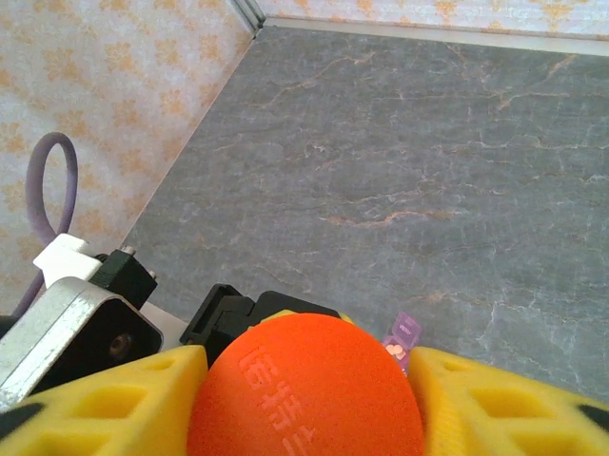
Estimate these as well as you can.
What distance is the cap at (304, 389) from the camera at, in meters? 0.079 meters
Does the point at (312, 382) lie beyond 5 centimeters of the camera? yes
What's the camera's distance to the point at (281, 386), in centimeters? 8.0 centimeters
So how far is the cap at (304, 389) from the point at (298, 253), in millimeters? 436 millimeters
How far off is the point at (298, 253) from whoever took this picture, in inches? 20.3 inches
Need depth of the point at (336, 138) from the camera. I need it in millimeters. 562 millimeters
